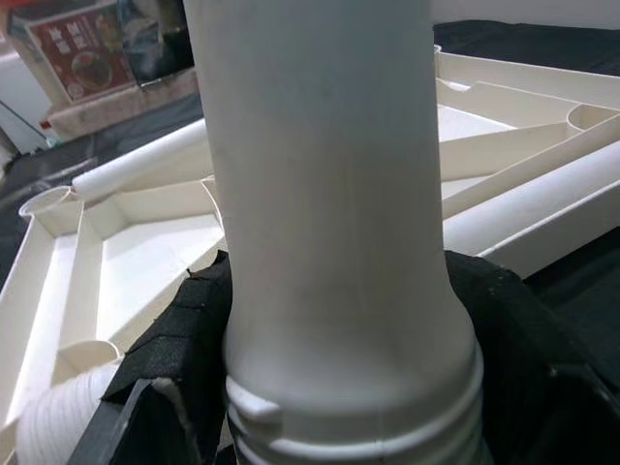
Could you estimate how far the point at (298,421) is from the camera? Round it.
The point at (298,421) sits about 6 centimeters away.
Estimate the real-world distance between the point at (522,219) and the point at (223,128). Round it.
approx 18 centimeters
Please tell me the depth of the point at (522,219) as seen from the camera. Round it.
It's about 19 centimeters away.
